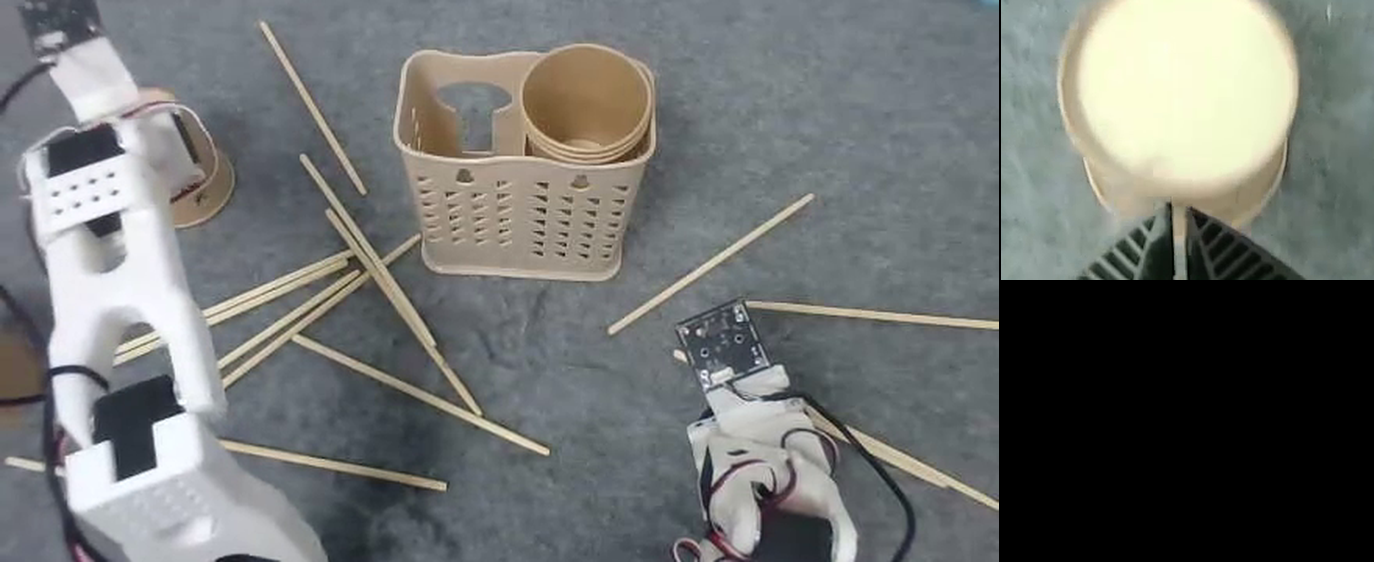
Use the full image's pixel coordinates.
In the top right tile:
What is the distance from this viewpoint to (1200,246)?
0.380 ft

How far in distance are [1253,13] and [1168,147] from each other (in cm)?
3.8

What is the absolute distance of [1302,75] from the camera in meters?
0.211

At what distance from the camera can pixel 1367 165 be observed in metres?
0.205

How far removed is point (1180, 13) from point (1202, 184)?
40 millimetres

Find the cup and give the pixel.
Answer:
(1179,88)

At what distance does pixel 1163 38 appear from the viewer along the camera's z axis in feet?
0.427

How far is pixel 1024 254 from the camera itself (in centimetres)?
20.2

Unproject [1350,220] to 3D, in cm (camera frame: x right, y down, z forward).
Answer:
(6.0, 3.0, 20.1)

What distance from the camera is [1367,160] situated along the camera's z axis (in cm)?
20.5

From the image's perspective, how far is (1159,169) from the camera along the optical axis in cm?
12.6

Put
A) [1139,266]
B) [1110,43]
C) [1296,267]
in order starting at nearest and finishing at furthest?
[1139,266] → [1110,43] → [1296,267]

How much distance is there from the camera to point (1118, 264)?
0.363 feet

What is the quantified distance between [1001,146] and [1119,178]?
0.096m

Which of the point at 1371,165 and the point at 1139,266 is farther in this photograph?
the point at 1371,165

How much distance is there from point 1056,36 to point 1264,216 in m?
0.103

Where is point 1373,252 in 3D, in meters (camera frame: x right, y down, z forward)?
(0.069, 0.041, 0.199)

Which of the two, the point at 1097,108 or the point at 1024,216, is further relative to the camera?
the point at 1024,216
